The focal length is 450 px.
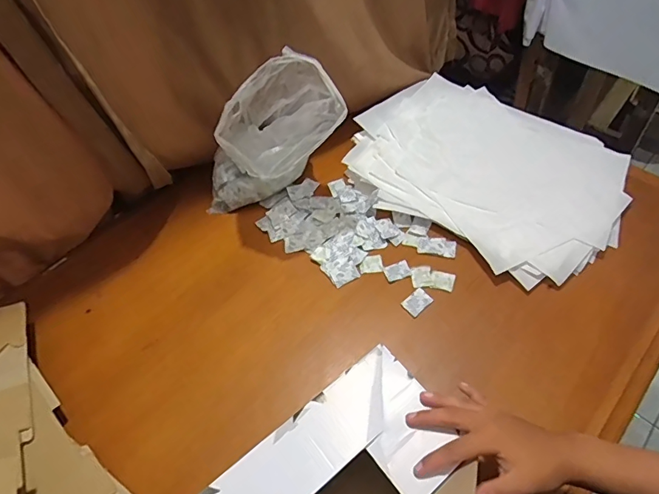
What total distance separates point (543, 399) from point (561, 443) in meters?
0.15

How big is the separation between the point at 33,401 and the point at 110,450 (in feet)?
0.37

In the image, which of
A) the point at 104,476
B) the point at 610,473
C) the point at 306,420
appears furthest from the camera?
the point at 104,476

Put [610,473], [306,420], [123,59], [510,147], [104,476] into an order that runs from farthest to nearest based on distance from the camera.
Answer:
[510,147]
[123,59]
[104,476]
[306,420]
[610,473]

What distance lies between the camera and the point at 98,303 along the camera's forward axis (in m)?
0.70

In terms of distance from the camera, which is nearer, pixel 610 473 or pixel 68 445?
pixel 610 473

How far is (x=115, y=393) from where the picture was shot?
0.60 metres

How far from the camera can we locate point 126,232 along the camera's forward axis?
0.79 metres

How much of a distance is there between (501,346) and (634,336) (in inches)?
6.90

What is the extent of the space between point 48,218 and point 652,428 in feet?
4.81

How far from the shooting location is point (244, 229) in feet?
2.48

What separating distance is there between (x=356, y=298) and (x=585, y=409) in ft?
1.07

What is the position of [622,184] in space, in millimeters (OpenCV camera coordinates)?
(461, -98, 682)

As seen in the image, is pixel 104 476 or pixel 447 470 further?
pixel 104 476

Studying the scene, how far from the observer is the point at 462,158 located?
751mm

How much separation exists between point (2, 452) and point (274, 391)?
302 millimetres

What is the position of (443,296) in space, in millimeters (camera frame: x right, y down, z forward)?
(165, 71, 646)

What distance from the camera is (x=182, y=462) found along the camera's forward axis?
55.4 centimetres

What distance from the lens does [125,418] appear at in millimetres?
581

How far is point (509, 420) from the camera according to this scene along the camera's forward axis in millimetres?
438

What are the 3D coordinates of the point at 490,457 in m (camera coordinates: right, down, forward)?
(0.147, 0.192, 0.405)

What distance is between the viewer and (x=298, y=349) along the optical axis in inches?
24.73

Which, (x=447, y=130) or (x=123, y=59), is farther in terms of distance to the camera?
(x=447, y=130)
